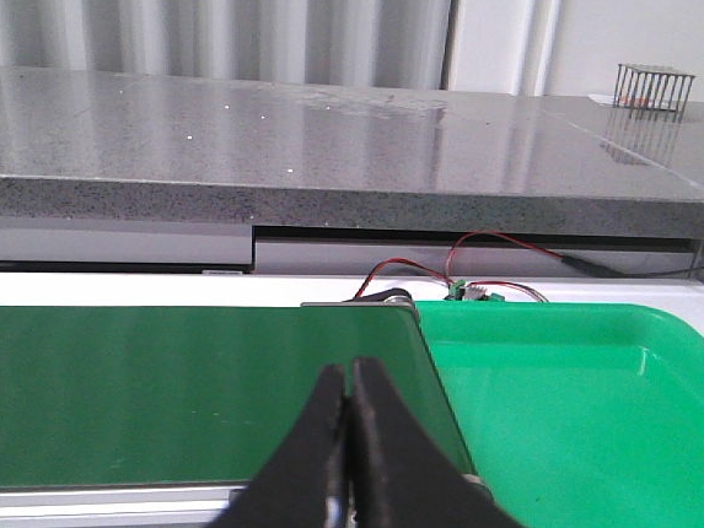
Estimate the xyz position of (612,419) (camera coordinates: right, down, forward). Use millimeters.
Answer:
(175, 104, 417)

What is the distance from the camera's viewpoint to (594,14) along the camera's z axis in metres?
1.059

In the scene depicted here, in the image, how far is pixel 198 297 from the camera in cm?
53.2

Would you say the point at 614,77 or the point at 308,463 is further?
the point at 614,77

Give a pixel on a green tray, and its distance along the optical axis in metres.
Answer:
(570, 405), 0.428 metres

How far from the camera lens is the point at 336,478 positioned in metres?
0.077

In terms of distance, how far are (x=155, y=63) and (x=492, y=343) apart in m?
0.794

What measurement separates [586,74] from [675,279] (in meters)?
0.606

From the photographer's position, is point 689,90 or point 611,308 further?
point 689,90

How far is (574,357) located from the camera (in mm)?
483

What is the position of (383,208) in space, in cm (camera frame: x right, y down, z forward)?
(2.9, -5.1, 55.0)

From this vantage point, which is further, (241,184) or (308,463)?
(241,184)

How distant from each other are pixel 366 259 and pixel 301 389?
0.281m

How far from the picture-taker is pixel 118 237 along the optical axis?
0.553 metres

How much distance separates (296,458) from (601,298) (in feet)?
1.824

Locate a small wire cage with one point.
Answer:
(653, 87)

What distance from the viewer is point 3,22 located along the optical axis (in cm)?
96.2

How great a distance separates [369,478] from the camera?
79mm

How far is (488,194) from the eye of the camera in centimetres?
55.4
